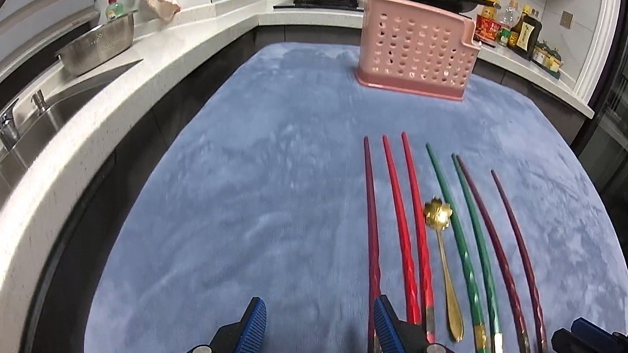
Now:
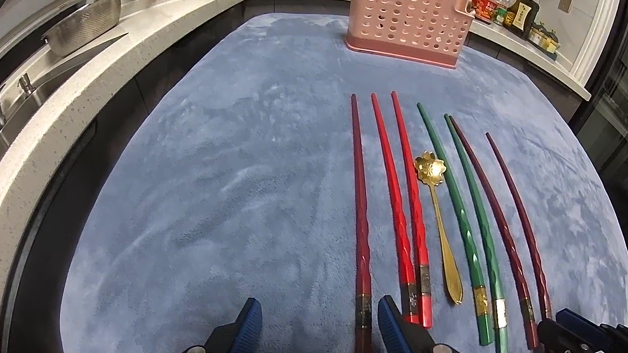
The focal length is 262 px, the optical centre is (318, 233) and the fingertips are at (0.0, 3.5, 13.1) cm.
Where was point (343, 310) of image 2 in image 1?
[357, 348]
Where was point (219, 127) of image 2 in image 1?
[238, 169]
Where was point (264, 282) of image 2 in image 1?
[286, 323]
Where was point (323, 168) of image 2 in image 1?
[338, 215]
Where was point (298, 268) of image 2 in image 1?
[316, 310]
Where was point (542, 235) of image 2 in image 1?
[542, 269]
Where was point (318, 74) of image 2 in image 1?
[331, 113]
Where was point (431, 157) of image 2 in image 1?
[438, 202]
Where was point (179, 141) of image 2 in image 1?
[200, 181]
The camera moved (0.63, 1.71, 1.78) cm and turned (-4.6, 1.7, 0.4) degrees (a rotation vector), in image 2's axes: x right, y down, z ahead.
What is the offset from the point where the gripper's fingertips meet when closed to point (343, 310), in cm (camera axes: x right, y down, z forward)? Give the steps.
Match in image 1: (357, 348)
Lens distortion: too large to triangulate
Estimated depth ≈ 14.5 cm
Right of the camera ≈ 1.5 cm
Down from the camera ≈ 4.4 cm
From the fingertips = (right, down, depth) − fingertips = (1.5, 4.4, 14.5) − (0.0, 3.5, 13.1) = (1.5, 0.9, 1.4) cm
Between the fingers? maybe
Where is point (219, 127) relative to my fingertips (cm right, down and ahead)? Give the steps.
Match in image 1: (238, 169)
Lens distortion: too large to triangulate
Estimated depth ≈ 21.4 cm
Right of the camera ≈ -9.1 cm
Down from the camera ≈ -9.7 cm
From the fingertips = (right, down, depth) − fingertips = (-9.1, -9.7, 21.4) − (0.0, 3.5, 13.1) = (-9.1, -13.2, 8.3) cm
Between the fingers? no
